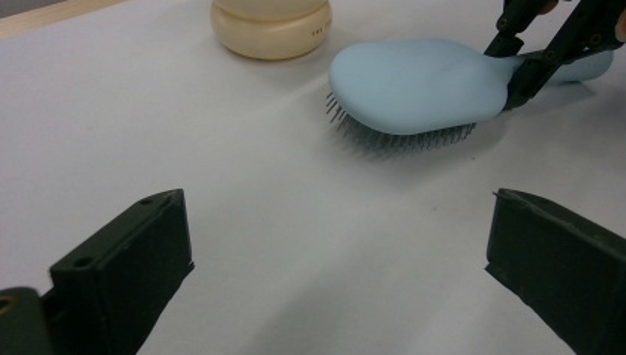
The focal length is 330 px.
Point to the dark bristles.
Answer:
(385, 137)

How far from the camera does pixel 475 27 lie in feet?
1.050

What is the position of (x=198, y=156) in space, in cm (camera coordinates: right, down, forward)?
(-7.1, -1.3, 20.2)

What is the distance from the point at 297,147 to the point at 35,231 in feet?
0.485

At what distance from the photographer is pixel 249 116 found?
0.747 ft

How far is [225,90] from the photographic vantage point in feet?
0.801

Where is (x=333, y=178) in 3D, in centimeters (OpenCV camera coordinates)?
(1.2, 0.1, 19.5)

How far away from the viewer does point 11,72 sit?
9.77 inches

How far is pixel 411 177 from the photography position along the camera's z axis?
19.9cm

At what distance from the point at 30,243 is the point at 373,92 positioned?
0.196 metres

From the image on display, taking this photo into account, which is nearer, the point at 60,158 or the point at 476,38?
the point at 60,158

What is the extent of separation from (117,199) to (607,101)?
0.355 metres

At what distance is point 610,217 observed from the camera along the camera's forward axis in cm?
18.4

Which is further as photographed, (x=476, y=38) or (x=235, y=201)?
(x=476, y=38)

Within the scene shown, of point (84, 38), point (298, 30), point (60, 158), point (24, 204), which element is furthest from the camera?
point (84, 38)

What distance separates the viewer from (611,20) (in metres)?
0.175

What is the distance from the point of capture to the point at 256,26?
0.794 ft

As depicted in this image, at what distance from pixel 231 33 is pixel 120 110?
0.100m
